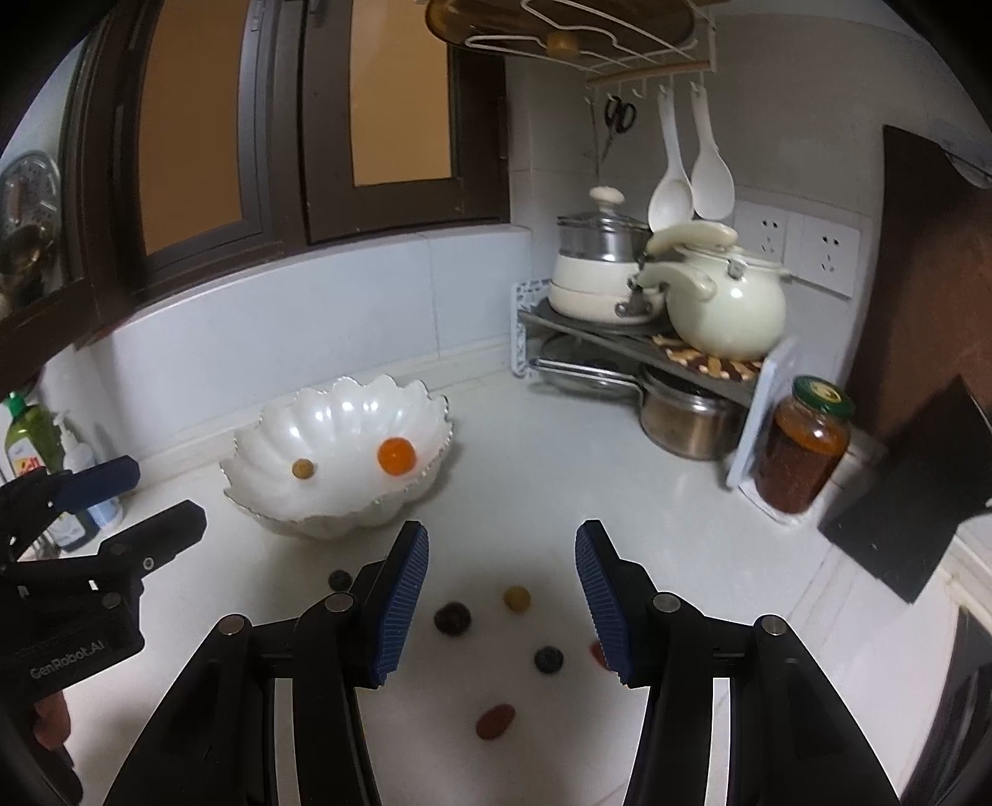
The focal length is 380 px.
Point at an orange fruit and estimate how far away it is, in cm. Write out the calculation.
Pixel: (395, 456)
Edges: (379, 465), (414, 447)
Span in pixels = √((414 − 379)² + (465 − 447)²) = 39 px
Real span ≈ 4.6 cm
Depth = focal length × real span / span in pixels = 380 × 4.6 / 39 = 44.8 cm
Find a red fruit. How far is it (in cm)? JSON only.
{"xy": [495, 721], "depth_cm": 20.2}
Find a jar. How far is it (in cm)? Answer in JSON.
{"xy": [803, 453], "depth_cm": 30.8}
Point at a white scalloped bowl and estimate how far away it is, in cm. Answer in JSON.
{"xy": [279, 434], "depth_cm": 45.7}
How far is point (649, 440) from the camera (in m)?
0.49
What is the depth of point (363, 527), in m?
0.37
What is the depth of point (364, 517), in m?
0.32
